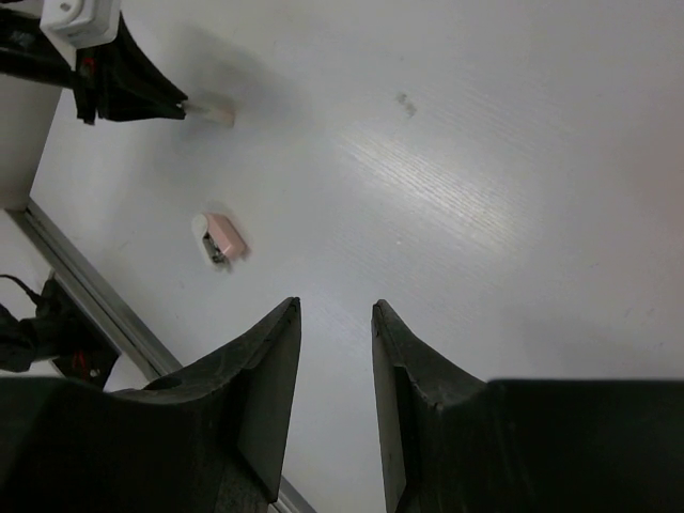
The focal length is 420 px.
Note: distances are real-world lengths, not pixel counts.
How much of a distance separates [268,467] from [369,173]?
0.315 meters

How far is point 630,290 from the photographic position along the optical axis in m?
0.294

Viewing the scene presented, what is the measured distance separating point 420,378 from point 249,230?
0.404 meters

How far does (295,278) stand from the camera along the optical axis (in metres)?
0.430

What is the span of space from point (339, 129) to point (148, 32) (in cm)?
33.9

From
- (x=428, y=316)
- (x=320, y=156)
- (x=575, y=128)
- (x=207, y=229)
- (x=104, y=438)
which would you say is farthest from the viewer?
(x=207, y=229)

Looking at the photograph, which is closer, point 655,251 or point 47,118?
point 655,251

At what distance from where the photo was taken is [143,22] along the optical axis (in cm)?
55.1

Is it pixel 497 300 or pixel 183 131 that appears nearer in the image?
pixel 497 300

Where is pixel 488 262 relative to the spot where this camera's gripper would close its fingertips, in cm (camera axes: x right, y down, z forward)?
(11.7, -1.2, 19.0)

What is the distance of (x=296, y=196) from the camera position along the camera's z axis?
1.413 feet

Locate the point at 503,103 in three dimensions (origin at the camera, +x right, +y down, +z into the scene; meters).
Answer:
(0.123, -0.121, 0.335)

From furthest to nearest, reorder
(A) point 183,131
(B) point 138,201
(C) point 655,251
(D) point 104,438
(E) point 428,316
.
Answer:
(B) point 138,201, (A) point 183,131, (E) point 428,316, (C) point 655,251, (D) point 104,438

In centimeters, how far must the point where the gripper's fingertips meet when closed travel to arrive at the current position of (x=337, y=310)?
26.0

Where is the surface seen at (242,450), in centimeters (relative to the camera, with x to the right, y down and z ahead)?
(-2.1, 3.8, 8.1)

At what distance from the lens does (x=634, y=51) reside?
11.56 inches

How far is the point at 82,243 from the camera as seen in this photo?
2.020 feet

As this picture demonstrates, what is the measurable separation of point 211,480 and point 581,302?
0.308 metres

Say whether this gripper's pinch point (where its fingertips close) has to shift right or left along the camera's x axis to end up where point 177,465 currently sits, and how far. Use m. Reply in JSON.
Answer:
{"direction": "left", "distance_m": 0.018}

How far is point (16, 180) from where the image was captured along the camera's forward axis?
0.707 meters

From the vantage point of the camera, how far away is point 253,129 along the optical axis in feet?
1.505

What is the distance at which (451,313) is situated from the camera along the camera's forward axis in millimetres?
354

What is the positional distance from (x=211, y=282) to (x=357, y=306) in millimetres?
192

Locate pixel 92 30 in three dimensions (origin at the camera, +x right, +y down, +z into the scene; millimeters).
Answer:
(-202, -174, 324)

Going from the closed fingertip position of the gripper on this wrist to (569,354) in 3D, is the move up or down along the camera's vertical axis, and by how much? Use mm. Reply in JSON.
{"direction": "down", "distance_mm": 56}

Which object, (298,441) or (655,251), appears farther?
(298,441)

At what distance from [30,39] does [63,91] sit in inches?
13.52
